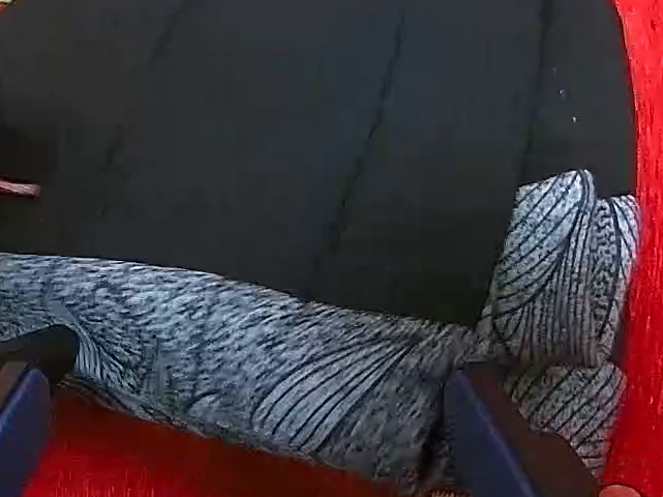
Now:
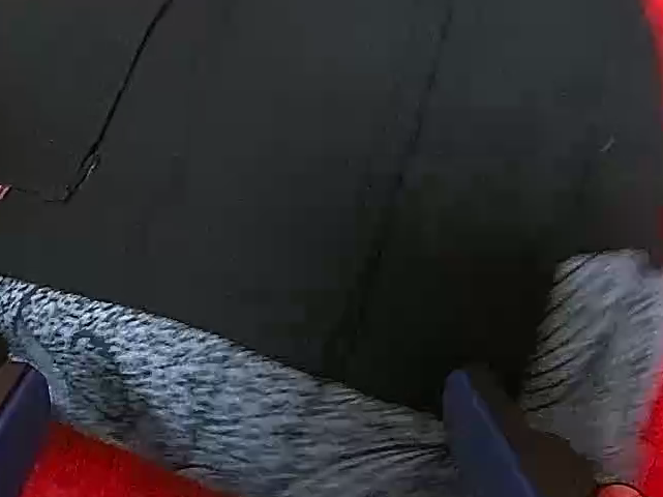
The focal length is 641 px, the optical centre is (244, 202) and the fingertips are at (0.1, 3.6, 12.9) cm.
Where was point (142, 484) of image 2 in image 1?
[163, 455]
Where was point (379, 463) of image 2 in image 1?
[347, 359]
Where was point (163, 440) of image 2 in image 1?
[173, 374]
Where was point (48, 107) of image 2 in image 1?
[65, 118]
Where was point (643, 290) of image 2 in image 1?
[601, 204]
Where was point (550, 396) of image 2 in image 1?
[516, 301]
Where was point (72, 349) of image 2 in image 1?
[92, 302]
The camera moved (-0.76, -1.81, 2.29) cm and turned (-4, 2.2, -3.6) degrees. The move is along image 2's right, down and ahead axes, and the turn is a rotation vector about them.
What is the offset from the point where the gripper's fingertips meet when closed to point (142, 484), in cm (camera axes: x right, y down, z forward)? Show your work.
In image 1: (163, 455)
Lens distortion: noticeable, but triangulation still works here
Without the rotation = (163, 455) rotated by (4, -2.2, 3.6) degrees = (126, 400)
Shift in y = 400 - 484 = -84 px
Pixels from centre = 400 - 202 = 198 px
Depth = (focal length · move down - pixels from centre · move ahead) / shift = (641 · (-1.81) - 198 · 2.29) / (-84) = (-1160.21 - 453.42) / (-84) = -1613.63 / (-84) = 19.2 cm
Right of the camera ≈ -3.3 cm
Down from the camera ≈ 9.2 cm
From the fingertips = (right, down, depth) - fingertips = (-3.3, 9.2, 19.2) - (0.1, 3.6, 12.9) = (-3.4, 5.6, 6.3) cm
If I closed now, would that point be between the fingertips? no
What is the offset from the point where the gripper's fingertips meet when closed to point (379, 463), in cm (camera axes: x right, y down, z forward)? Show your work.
In image 1: (347, 359)
Lens distortion: too large to triangulate
Depth ≈ 12.2 cm
Right of the camera ≈ 2.8 cm
Down from the camera ≈ 5.4 cm
From the fingertips = (right, down, depth) - fingertips = (2.8, 5.4, 12.2) - (0.1, 3.6, 12.9) = (2.7, 1.8, -0.7) cm
If I closed now, would that point be between the fingertips? maybe
